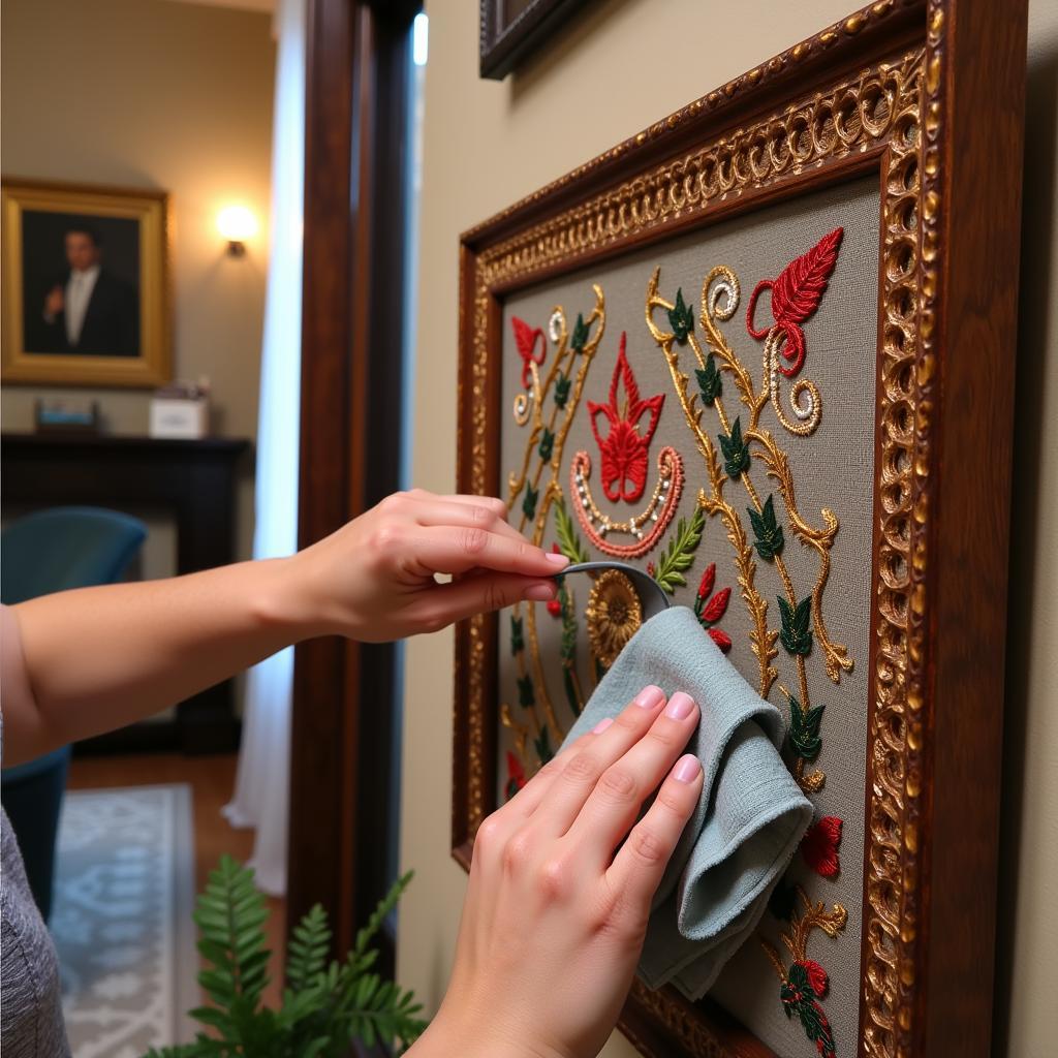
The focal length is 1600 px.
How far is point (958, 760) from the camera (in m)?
0.81
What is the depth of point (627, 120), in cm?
110.9
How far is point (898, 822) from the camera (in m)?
0.83
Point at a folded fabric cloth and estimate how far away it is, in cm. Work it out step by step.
Pixel: (724, 809)
Endpoints: (684, 607), (709, 987)
Span in pixels = √((709 - 684)² + (987 - 607)²) = 381 px
True span ≈ 22.0 cm
Depth = focal length · true span / span in pixels = 1600 · 22.0 / 381 = 92.4 cm
